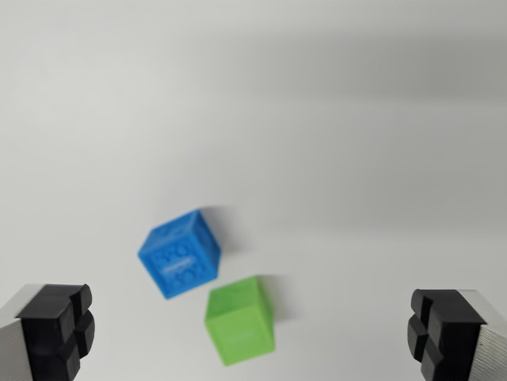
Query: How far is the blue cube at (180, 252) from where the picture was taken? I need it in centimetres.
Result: 35.9 cm.
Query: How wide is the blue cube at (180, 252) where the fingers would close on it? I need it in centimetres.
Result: 6.9 cm.
